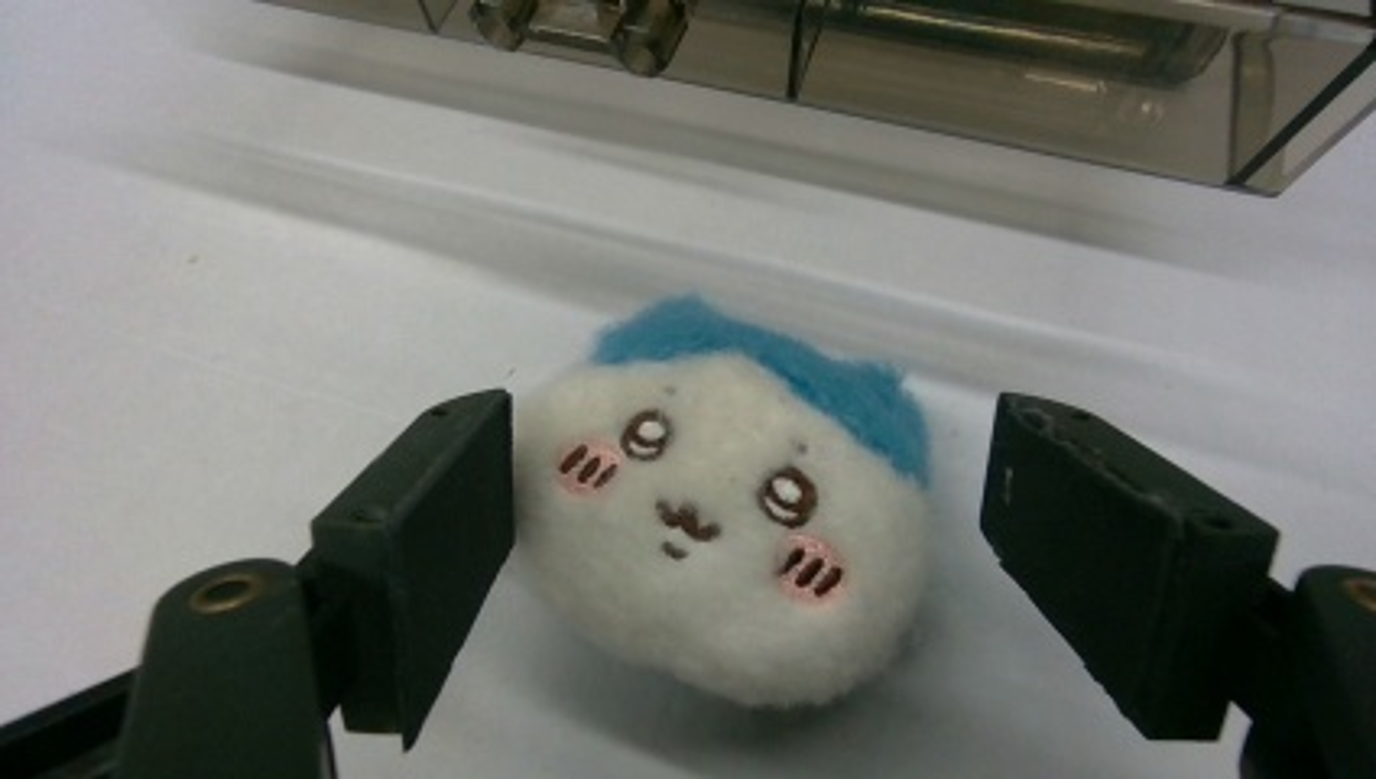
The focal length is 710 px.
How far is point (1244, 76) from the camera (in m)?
0.094
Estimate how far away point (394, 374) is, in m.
0.140
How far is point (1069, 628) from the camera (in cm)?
8.0
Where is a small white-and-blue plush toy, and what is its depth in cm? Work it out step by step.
Pixel: (738, 527)
Opposite edges: (517, 427), (922, 575)
Size in pixels = sqrt((922 - 517)^2 + (575 - 427)^2) = 431 px
Physical size ≈ 5.7 cm
Depth = focal length * physical size / size in pixels = 710 * 5.7 / 431 = 9.4 cm
